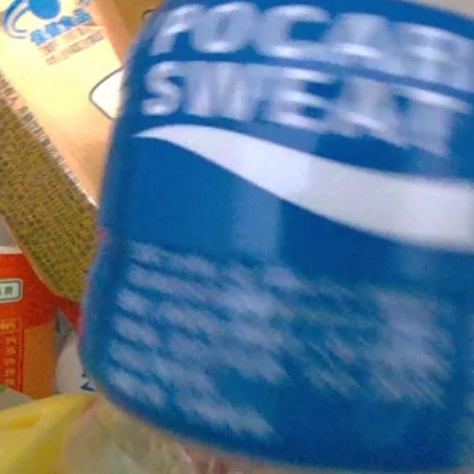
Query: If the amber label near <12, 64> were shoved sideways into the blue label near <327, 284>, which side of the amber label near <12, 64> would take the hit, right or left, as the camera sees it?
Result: right
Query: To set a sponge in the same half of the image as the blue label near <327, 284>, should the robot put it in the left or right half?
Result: right
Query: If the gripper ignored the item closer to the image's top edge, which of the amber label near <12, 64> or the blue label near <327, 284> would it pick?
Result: the blue label
